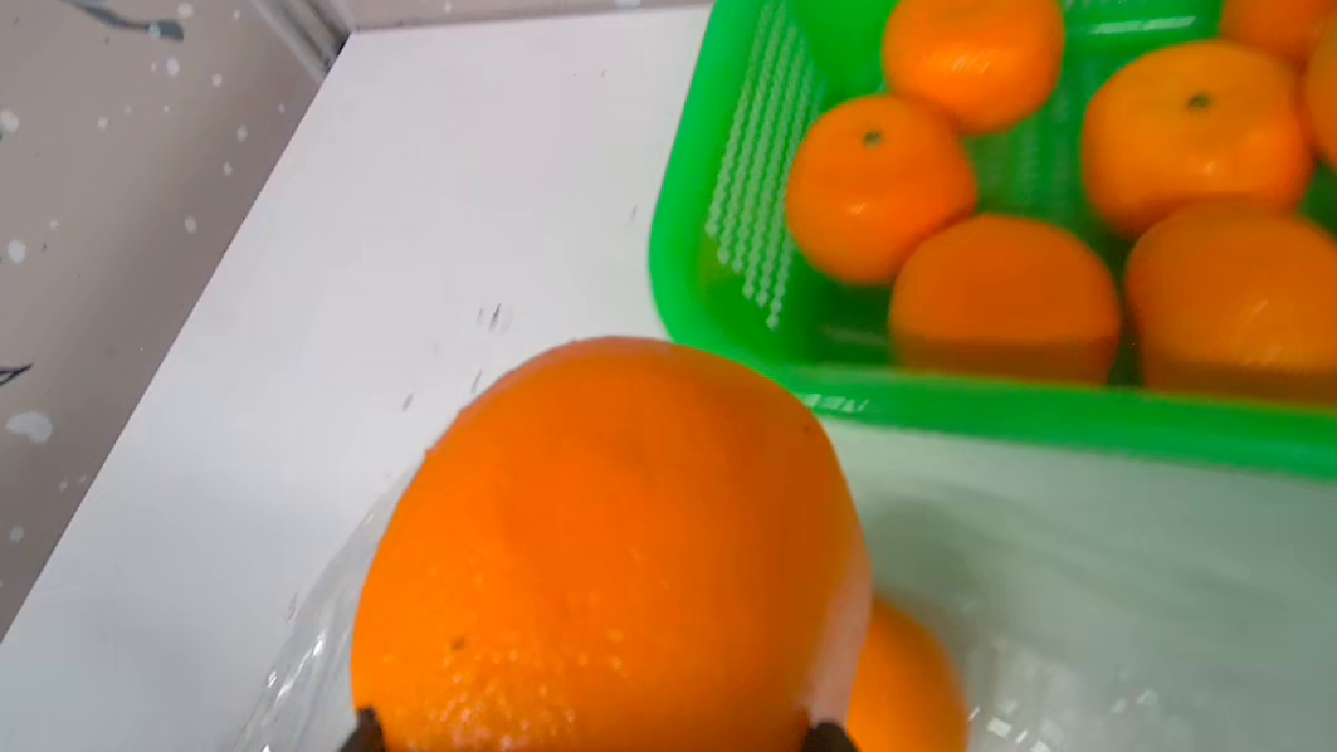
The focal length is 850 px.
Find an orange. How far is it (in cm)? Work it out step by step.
Position in the image: (600, 532)
Edges: (358, 614), (802, 736)
Size in pixels = sqrt((802 - 358)^2 + (736 - 614)^2) = 460 px
Physical size: about 4.9 cm
Distance = focal length * physical size / size in pixels = 850 * 4.9 / 460 = 9.1 cm
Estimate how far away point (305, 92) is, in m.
0.706
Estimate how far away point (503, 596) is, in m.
0.086
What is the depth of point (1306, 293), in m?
0.244
